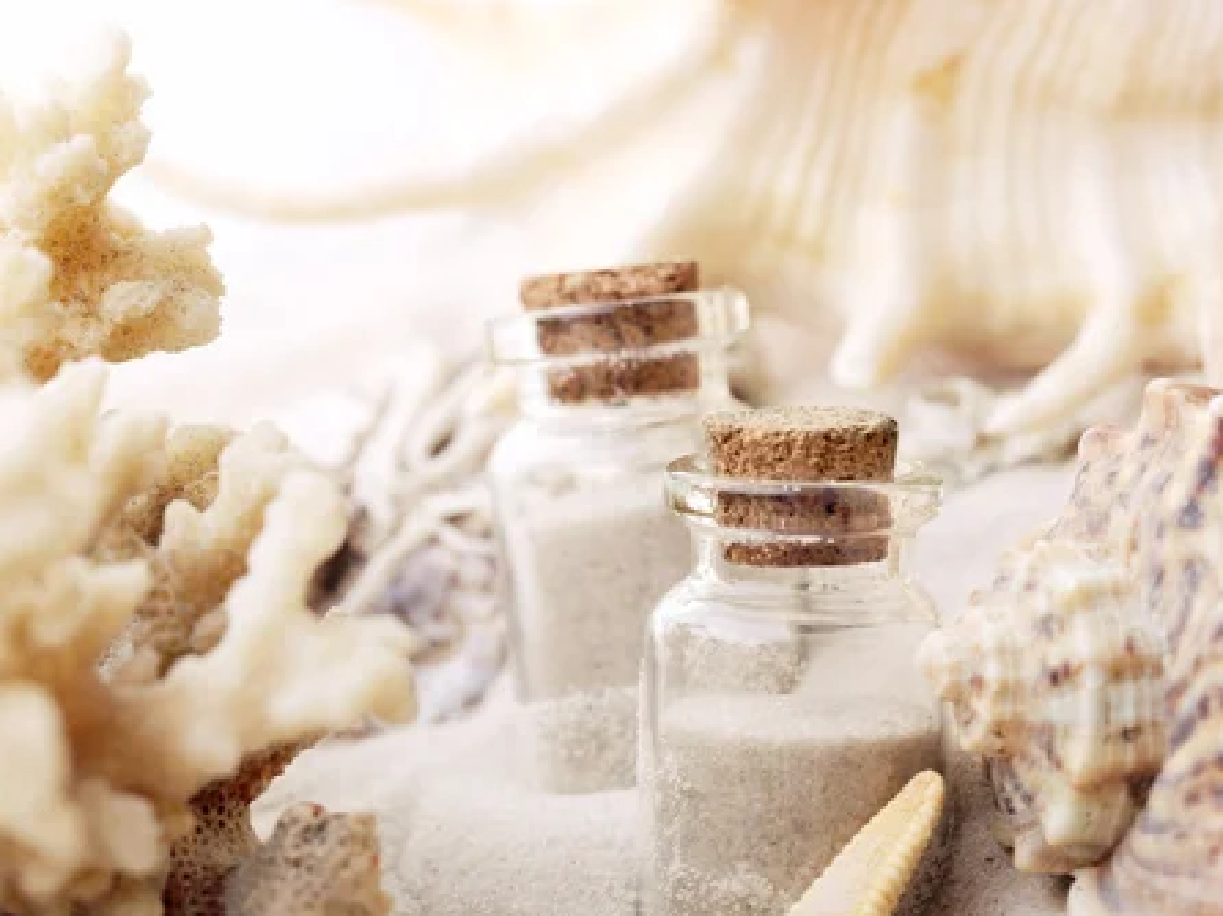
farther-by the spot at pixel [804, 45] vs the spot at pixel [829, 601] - 6.2 cm
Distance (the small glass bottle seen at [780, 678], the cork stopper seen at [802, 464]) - 1.6 cm
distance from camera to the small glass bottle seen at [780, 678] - 14.7 cm
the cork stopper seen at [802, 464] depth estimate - 14.3 cm
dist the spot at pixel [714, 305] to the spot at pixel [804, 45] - 4.3 cm
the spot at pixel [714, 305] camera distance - 18.2 cm
